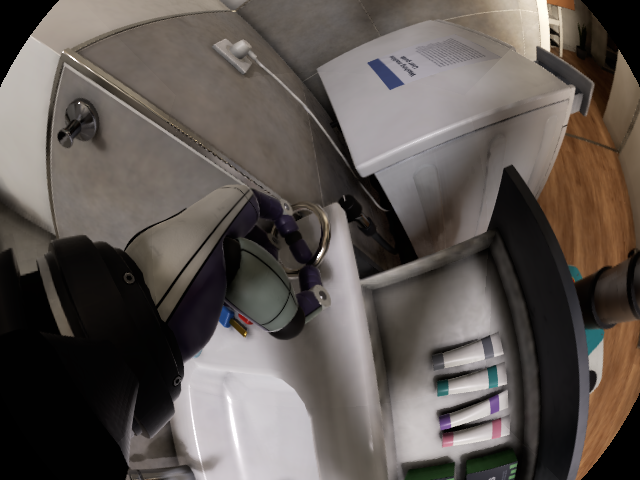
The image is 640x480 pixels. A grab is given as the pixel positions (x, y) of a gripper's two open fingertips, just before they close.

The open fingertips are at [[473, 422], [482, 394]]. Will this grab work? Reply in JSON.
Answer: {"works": true}

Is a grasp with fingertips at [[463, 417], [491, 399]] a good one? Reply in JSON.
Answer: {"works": false, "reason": "too_narrow"}

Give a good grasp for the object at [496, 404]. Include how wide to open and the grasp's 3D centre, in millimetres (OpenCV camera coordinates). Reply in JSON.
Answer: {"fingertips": [[473, 398], [477, 422]], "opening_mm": 57, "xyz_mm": [288, 317, 229]}

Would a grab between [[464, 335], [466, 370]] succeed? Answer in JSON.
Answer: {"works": true}

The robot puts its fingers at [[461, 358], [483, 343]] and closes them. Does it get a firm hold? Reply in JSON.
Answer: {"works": false, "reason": "too_narrow"}

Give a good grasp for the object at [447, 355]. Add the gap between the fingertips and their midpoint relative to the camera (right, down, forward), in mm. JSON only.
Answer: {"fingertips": [[468, 337], [469, 367]], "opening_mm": 58, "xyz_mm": [275, 208, 289]}

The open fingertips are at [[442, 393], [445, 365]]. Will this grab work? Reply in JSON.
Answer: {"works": false, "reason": "off_balance"}

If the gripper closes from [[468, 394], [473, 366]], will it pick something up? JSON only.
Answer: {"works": true}

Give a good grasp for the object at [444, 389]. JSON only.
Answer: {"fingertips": [[472, 394], [475, 365]]}

